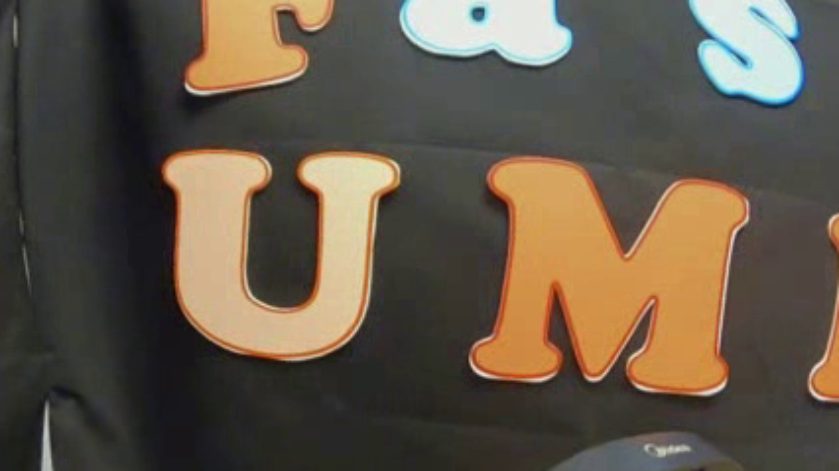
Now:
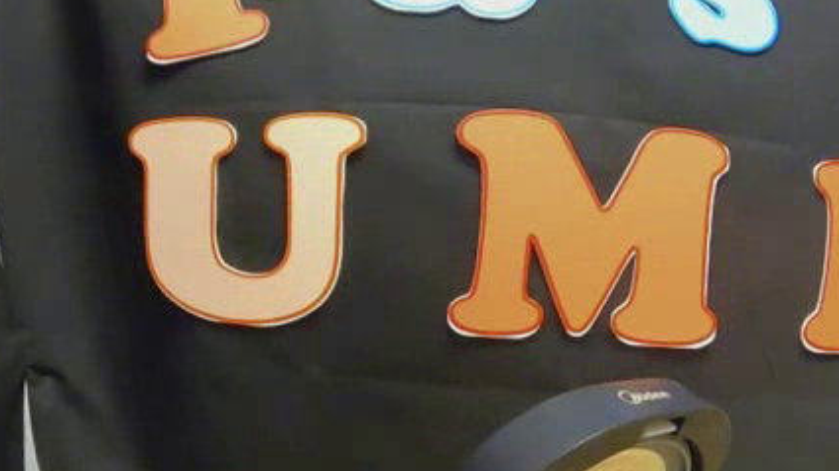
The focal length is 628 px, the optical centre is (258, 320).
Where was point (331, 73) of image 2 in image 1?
[367, 113]
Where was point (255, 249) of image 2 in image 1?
[284, 284]
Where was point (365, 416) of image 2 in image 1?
[383, 451]
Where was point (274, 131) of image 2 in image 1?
[309, 168]
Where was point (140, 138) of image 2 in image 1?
[175, 169]
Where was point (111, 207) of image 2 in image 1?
[140, 235]
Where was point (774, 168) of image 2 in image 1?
[792, 220]
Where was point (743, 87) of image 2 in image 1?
[766, 139]
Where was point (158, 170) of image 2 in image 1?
[191, 201]
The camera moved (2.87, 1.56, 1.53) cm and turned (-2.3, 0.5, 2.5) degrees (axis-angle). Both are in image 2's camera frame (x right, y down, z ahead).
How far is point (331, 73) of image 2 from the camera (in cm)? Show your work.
In image 1: (367, 113)
Lens distortion: too large to triangulate
Depth by eye ~ 76.4 cm
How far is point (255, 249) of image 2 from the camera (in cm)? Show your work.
In image 1: (284, 284)
Lens distortion: too large to triangulate
Depth by eye ~ 84.0 cm
